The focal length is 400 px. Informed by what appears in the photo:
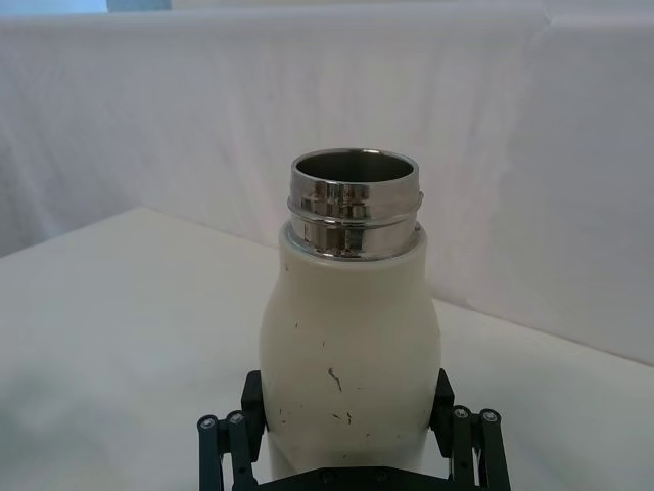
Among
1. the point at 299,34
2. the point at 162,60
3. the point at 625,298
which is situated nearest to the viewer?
the point at 625,298

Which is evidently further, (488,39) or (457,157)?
(457,157)

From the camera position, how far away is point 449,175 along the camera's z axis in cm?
39.5

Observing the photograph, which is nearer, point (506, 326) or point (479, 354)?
point (479, 354)

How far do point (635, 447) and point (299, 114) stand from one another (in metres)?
0.432

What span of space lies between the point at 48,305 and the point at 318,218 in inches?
19.17

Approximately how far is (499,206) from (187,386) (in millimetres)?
333

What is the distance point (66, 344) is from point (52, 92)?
51.4 centimetres

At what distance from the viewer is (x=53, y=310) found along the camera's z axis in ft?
1.507

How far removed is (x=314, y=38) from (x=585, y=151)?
274 mm

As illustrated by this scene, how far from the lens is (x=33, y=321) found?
1.443ft

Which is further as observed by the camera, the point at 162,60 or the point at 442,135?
the point at 162,60

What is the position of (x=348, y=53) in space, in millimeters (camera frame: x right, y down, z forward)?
(18, -195, 394)

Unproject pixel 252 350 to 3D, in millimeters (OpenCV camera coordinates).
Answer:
(-77, 98, 401)

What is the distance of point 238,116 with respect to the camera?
50.1 cm

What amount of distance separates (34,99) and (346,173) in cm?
84.3

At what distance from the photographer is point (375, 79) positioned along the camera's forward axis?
1.283 feet

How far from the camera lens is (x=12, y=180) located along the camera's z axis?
89.7 centimetres

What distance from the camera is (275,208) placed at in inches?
21.34

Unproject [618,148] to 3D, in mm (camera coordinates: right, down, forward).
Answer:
(228, -82, 315)

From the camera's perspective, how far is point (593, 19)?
0.296 m

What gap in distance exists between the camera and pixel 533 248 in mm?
385

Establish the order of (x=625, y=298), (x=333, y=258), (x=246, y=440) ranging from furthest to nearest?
(x=625, y=298) > (x=246, y=440) > (x=333, y=258)
